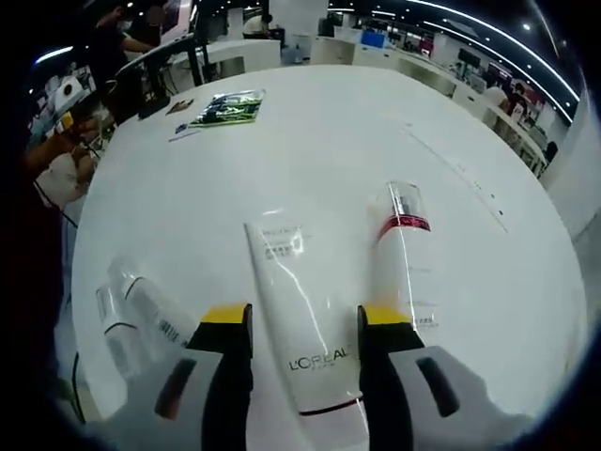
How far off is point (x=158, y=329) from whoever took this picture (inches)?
3.4 inches
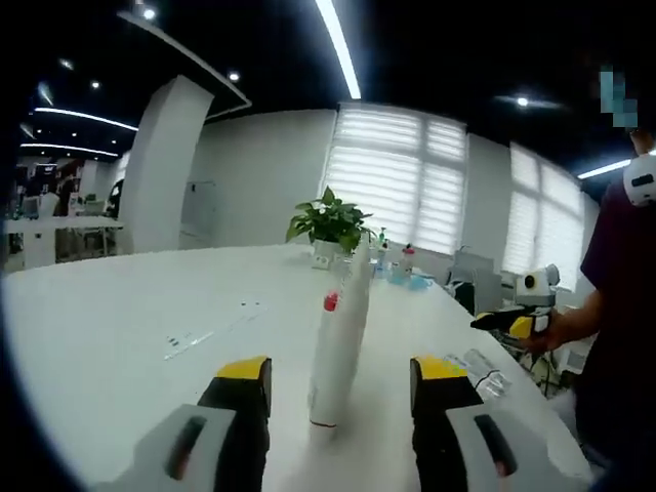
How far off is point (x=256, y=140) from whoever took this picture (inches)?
99.5 inches
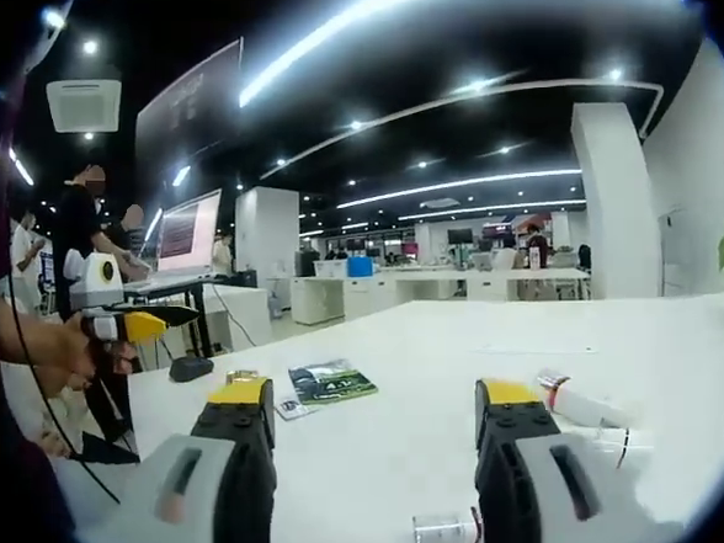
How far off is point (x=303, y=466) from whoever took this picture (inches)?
7.8 inches
